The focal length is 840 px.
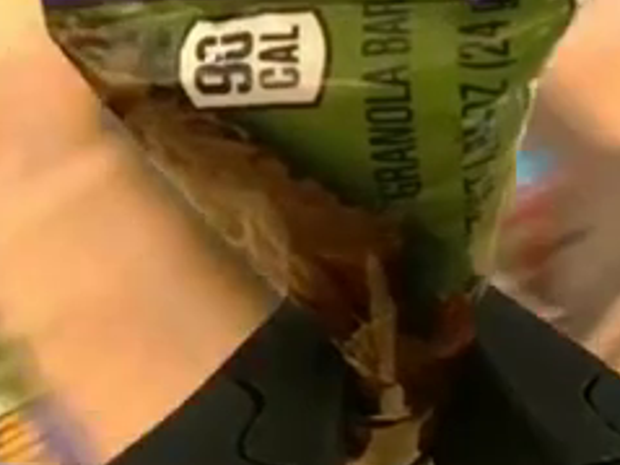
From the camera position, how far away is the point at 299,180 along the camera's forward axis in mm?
69

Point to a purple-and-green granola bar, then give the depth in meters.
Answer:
(307, 63), 0.064 meters

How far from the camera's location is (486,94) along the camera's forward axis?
64mm

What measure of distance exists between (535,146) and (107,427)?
0.622 ft

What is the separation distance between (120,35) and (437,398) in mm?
44

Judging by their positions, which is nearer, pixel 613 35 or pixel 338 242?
pixel 338 242

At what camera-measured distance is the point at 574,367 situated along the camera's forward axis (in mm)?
76

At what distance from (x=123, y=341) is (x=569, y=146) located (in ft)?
0.591

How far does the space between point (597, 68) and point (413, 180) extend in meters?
0.404

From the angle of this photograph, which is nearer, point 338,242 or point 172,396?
point 338,242

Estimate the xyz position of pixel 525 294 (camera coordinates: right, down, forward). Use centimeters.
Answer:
(8.1, 2.3, 32.5)

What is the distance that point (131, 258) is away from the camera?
0.286m

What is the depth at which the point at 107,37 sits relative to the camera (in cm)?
6.7

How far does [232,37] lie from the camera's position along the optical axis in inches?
2.53

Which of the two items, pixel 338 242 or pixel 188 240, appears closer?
pixel 338 242

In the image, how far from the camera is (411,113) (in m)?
0.065

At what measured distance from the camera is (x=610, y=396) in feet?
0.230

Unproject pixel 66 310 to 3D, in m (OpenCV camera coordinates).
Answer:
(-0.078, 0.024, 0.269)
